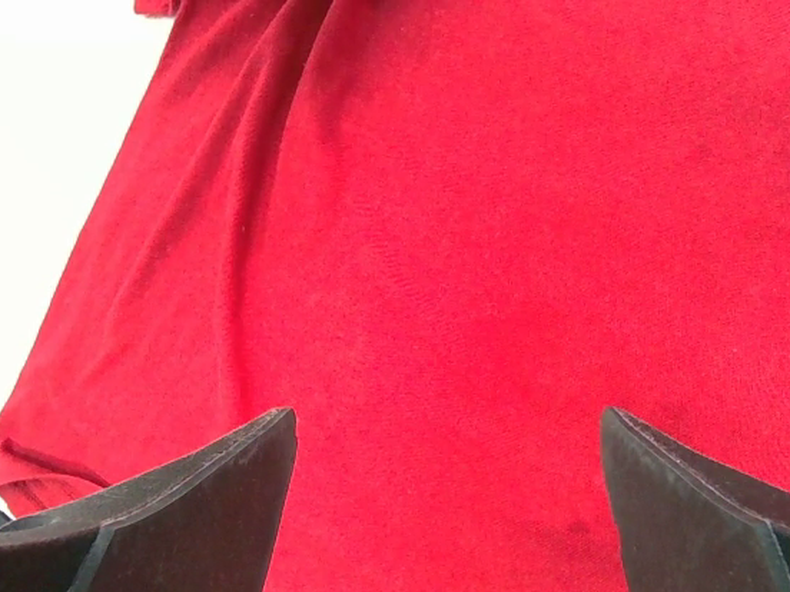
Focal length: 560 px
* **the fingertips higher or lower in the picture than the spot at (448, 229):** lower
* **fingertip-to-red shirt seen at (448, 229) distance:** 13.1 cm
